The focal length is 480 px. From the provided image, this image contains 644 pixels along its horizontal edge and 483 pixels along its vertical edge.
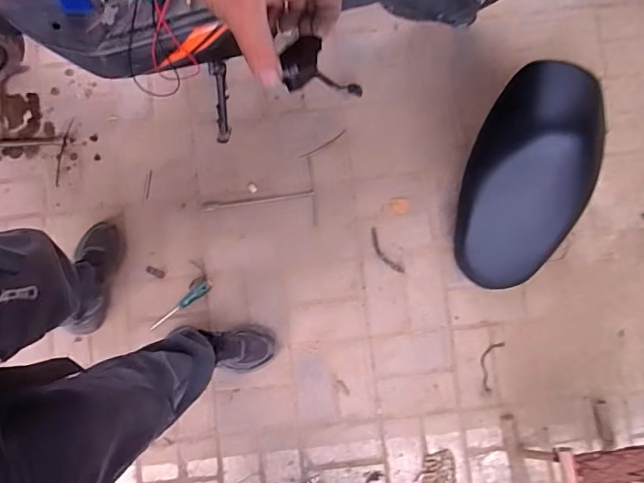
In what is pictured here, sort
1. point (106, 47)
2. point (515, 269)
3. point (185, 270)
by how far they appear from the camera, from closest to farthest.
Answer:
point (106, 47) → point (515, 269) → point (185, 270)

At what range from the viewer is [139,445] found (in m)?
0.670

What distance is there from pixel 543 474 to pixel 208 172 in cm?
111.0

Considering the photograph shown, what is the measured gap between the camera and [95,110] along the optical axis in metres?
1.231

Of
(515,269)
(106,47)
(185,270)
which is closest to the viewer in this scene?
(106,47)

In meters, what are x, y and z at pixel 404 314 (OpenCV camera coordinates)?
(0.207, 0.182, 1.187)

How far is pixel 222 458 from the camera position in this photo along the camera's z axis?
1.175 metres

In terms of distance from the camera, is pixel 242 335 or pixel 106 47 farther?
pixel 242 335

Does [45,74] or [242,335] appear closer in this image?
[242,335]

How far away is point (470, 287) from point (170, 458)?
0.855 meters

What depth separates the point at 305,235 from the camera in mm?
1200

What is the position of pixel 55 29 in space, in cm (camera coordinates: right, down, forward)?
(-51.5, -40.9, 91.9)

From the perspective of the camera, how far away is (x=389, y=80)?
4.066ft

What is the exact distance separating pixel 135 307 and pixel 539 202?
983 millimetres

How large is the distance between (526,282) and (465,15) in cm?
62.4

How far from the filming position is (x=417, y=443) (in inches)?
45.73

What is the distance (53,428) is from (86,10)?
0.773 meters

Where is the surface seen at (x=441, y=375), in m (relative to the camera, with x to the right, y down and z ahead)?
(0.296, 0.331, 1.174)

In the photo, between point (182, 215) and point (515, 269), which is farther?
point (182, 215)

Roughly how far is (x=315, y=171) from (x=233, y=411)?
0.639 m

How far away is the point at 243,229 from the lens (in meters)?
1.202

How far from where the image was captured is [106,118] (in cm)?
122.7

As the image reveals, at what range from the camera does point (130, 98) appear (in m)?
1.218
